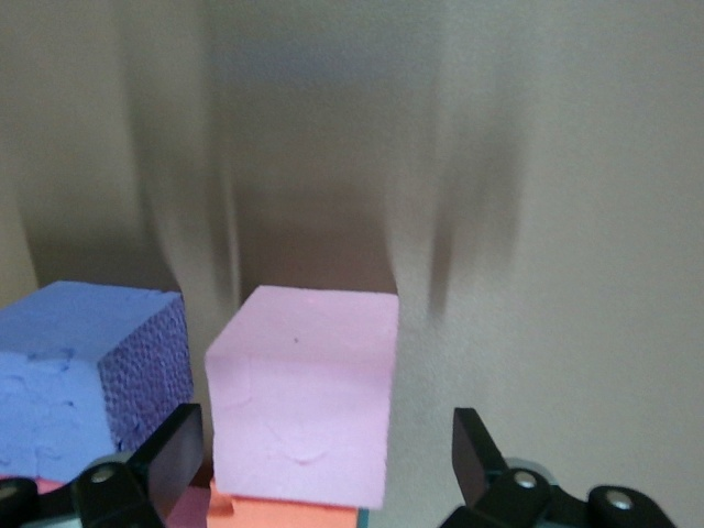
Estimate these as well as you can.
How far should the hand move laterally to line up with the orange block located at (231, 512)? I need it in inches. 1.4 left
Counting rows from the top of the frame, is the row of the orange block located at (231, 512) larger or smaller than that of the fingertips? larger
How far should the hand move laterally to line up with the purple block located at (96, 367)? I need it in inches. 3.0 left
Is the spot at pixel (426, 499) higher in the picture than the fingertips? no
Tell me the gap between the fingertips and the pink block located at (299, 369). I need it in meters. 0.045
